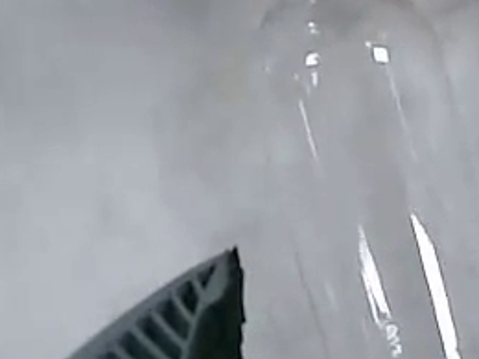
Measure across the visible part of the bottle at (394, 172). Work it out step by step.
Real size ≈ 4.7 cm
Edge pixels: (282, 202), (464, 154)
Apparent size = sqrt((464 - 282)^2 + (202 - 154)^2) = 188 px
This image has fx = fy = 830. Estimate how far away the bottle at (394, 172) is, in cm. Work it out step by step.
Depth = focal length * real size / apparent size = 830 * 4.7 / 188 = 20.8 cm
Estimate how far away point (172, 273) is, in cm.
19.9
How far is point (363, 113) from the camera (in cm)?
20.1
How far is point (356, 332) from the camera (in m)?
0.207
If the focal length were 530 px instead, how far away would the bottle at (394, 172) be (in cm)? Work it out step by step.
Depth = focal length * real size / apparent size = 530 * 4.7 / 188 = 13.2 cm
